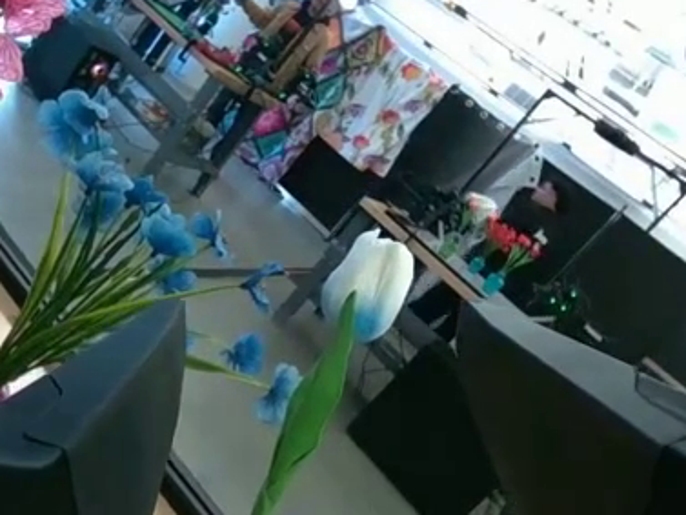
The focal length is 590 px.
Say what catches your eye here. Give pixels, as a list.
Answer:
- white bud (366, 279)

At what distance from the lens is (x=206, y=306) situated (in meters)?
2.788

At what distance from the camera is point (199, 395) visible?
225.5cm

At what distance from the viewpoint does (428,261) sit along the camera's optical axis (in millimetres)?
2804

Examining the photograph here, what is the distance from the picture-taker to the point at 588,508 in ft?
0.247

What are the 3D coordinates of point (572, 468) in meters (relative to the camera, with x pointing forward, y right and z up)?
(0.078, 0.028, -0.026)

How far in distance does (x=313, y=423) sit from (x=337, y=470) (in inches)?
94.31

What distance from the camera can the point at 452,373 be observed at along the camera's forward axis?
264.5cm

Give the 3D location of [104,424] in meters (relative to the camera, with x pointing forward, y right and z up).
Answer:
(0.066, -0.027, -0.019)

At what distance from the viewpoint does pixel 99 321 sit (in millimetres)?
311

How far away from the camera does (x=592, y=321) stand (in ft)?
10.339

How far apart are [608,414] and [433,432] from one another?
272.7 centimetres

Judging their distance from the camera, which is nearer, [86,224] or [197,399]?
[86,224]

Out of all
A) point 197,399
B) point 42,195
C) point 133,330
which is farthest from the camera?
point 42,195

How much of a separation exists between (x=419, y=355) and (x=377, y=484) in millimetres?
587

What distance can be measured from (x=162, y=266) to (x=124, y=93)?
3.562 m

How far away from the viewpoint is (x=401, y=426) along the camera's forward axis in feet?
8.957

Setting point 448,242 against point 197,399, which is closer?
point 197,399
